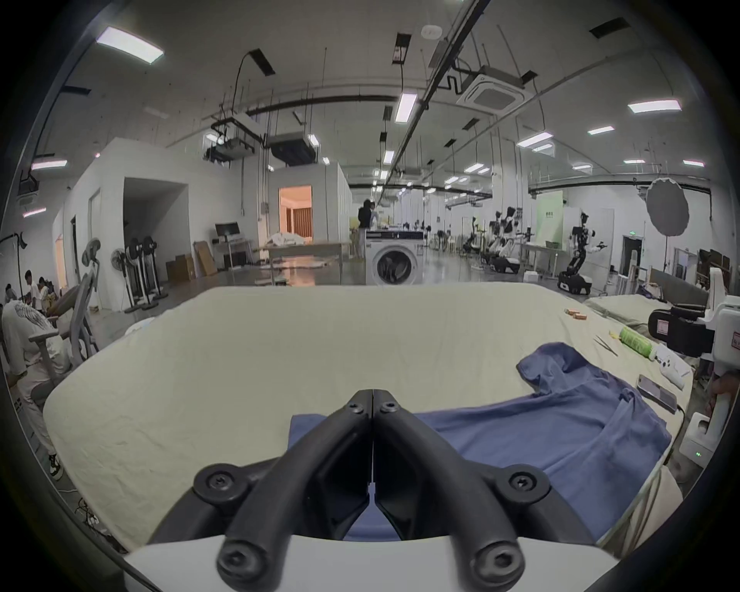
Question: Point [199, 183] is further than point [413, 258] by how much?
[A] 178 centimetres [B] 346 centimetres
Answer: A

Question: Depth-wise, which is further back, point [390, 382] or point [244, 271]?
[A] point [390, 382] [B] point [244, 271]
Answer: B

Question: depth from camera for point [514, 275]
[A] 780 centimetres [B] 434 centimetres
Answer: B

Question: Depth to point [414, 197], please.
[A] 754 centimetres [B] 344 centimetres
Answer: A

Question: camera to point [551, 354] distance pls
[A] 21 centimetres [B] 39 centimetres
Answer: B

